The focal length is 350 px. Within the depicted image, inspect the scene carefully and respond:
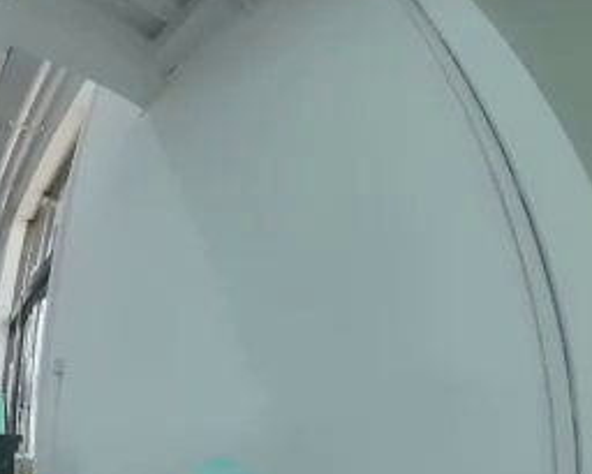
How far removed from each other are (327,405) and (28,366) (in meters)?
4.111

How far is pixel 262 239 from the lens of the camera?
822mm

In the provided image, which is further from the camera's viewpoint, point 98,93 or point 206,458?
point 98,93

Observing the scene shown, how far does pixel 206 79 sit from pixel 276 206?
32.30 inches

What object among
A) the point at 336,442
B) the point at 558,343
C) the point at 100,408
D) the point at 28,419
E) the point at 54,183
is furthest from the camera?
the point at 54,183

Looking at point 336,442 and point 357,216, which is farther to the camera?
point 357,216

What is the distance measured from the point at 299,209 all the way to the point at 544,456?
628 millimetres

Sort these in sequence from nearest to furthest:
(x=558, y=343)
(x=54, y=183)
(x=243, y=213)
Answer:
(x=558, y=343)
(x=243, y=213)
(x=54, y=183)

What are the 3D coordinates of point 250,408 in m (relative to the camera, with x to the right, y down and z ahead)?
(-0.087, 0.343, 0.644)

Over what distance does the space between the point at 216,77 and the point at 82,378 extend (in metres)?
1.338

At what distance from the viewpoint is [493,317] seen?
47.4 centimetres

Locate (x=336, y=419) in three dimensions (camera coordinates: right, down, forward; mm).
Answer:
(77, 298, 531)

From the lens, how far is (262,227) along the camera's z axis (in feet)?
2.750

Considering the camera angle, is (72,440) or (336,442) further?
(72,440)

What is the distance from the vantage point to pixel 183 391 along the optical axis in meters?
0.792

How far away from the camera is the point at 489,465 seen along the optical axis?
0.377 metres

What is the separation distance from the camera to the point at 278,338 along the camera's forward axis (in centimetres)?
67.8

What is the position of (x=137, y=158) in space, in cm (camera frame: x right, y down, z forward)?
(-70.1, -39.2, 156.4)

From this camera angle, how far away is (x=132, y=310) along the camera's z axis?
1.111 m

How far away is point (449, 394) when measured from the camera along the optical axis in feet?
1.495

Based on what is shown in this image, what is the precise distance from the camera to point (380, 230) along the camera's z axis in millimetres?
648

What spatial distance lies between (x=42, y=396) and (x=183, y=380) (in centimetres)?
144.2

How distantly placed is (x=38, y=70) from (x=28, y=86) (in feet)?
1.160
